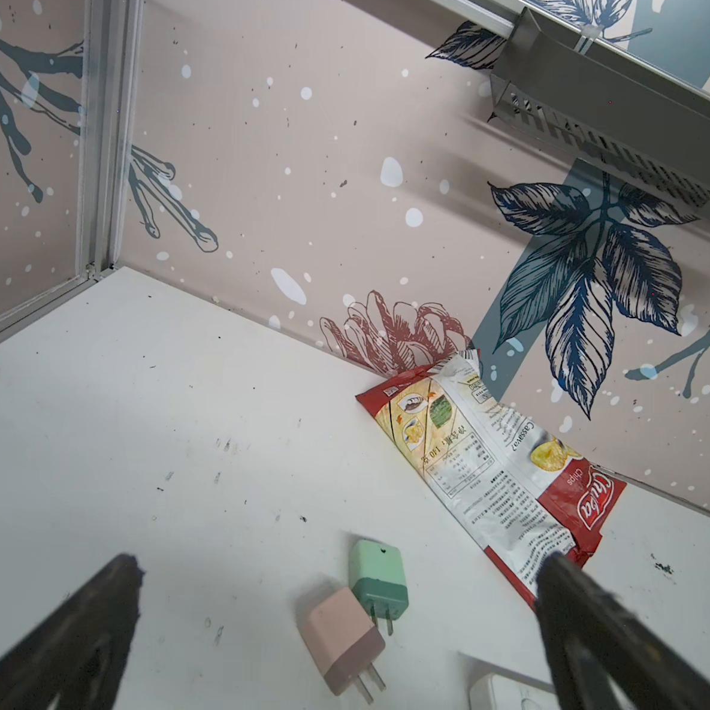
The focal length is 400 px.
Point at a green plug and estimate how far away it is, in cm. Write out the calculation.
Position in the image: (375, 561)
Edges: (353, 591), (405, 581)
Apparent size = sqrt((405 - 353)^2 + (591 - 581)^2) = 53 px
Actual size ≈ 4.3 cm
Distance = focal length * actual size / apparent size = 400 * 4.3 / 53 = 32.5 cm
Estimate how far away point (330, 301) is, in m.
0.600
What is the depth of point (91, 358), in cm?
41.4
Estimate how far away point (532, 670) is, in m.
0.332
